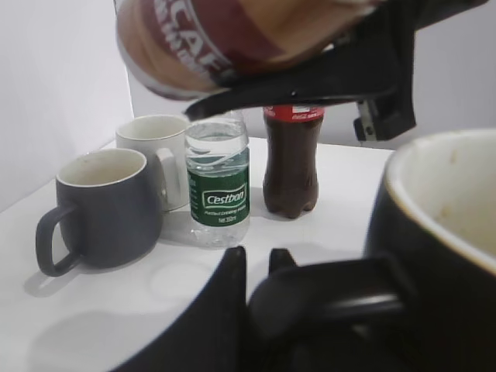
Question: If you subtract the horizontal image position of the bottle located at [293, 125] from that of the cup located at [107, 212], measured from the left edge, is the result positive?
A: no B: yes
Answer: A

Question: Pushing the cup located at [107, 212] from its right side in the image, would it travel toward the edge or the middle of the photo?
A: the edge B: the middle
Answer: A

Question: Suppose the frame gets spun around a half turn. Would the bottle located at [293, 125] then be to the left or right of the white mug located at [149, 132]?
A: right B: left
Answer: B

